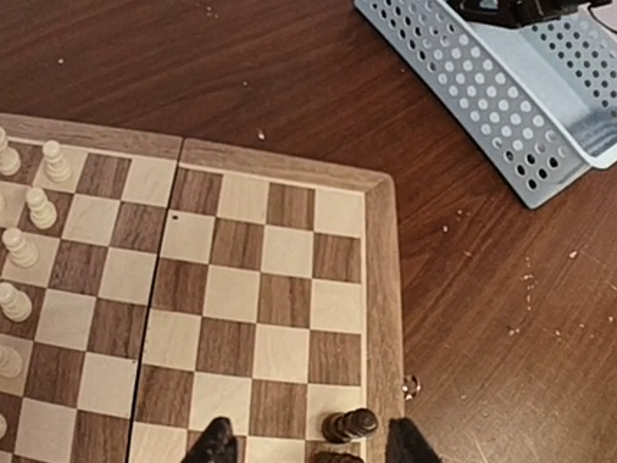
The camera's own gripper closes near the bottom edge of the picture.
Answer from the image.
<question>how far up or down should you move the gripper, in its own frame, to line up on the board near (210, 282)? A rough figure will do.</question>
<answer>It's 3 in down.</answer>
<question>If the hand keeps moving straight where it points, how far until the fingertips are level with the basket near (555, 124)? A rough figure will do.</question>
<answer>Roughly 10 in ahead of the tips.</answer>
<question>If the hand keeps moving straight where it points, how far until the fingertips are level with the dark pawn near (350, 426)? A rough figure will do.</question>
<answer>Roughly 3 in ahead of the tips.</answer>
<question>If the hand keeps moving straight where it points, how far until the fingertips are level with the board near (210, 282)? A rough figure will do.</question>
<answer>Roughly 6 in ahead of the tips.</answer>
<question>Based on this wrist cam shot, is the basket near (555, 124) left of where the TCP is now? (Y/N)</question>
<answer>N.</answer>
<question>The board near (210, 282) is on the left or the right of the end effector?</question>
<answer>I'm going with left.</answer>
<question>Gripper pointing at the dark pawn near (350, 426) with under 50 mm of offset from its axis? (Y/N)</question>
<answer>N.</answer>
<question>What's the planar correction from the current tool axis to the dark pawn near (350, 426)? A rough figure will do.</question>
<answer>Move 1 in right and 4 in down.</answer>
